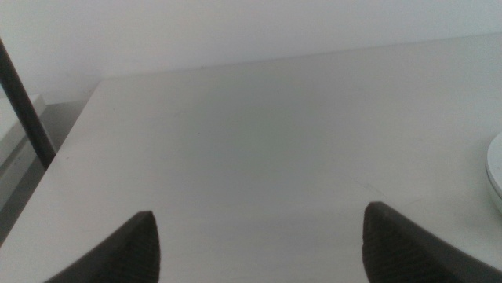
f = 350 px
**If the gripper were to line up with the dark bar seen at (11, 82), would it shift left or right?**
Left

**Compute the distance along the gripper's forward axis from the finger tips to the dark bar seen at (11, 82).**
Approximately 27.9 cm

